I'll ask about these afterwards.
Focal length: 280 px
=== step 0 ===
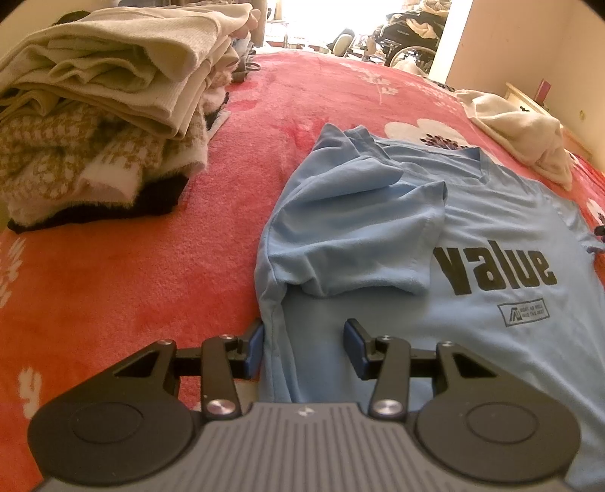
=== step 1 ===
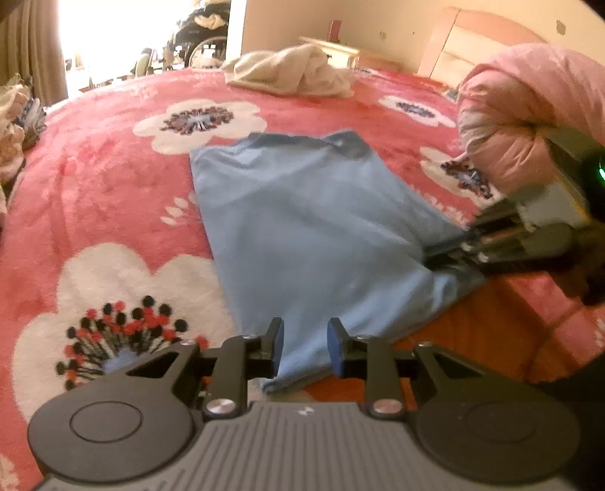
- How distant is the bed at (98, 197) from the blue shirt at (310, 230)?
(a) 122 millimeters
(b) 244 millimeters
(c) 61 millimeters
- (b) 244 millimeters
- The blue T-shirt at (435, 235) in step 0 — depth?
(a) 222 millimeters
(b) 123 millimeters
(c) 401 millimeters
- (a) 222 millimeters
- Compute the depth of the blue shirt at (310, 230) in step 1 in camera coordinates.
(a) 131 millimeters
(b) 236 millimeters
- (b) 236 millimeters
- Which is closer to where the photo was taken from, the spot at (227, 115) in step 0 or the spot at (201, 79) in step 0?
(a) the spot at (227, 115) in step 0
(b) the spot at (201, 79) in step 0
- (b) the spot at (201, 79) in step 0
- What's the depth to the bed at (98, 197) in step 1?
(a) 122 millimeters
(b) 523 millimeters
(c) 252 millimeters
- (c) 252 millimeters
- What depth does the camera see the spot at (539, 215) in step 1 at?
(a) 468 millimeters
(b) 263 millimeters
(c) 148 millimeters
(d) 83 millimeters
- (c) 148 millimeters
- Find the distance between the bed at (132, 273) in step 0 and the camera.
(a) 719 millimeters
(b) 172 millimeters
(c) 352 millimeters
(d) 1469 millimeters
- (b) 172 millimeters
